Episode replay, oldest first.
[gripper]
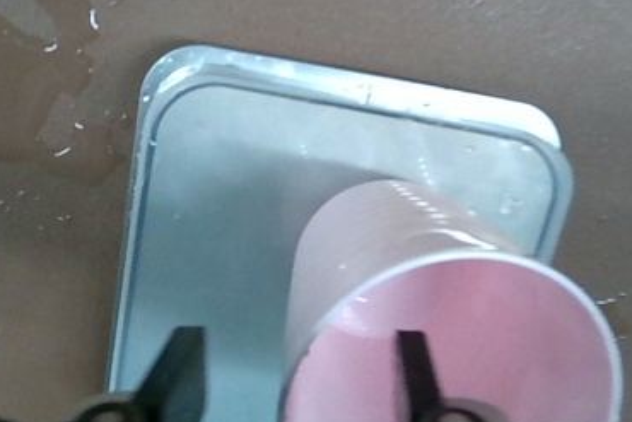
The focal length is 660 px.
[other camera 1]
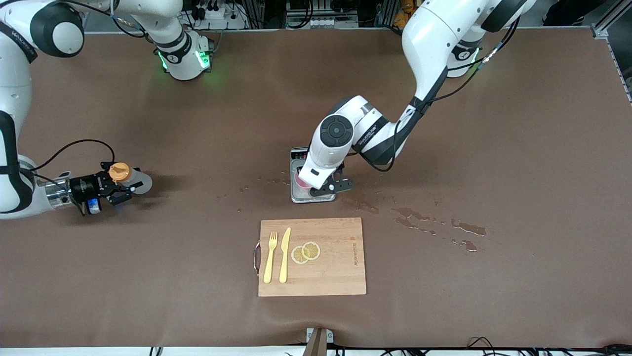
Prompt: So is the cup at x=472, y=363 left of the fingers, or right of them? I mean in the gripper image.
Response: right

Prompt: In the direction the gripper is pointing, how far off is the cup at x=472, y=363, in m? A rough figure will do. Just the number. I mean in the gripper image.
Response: 0.04

